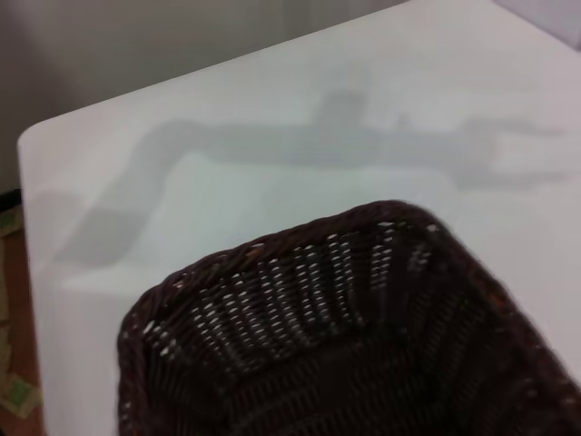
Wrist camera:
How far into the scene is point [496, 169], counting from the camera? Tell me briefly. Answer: Roughly 49.1 cm.
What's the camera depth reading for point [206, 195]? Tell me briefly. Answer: Looks like 51.1 cm.
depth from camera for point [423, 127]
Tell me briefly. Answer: About 54.4 cm.
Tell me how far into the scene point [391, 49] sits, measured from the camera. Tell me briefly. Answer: Somewhere near 65.4 cm.
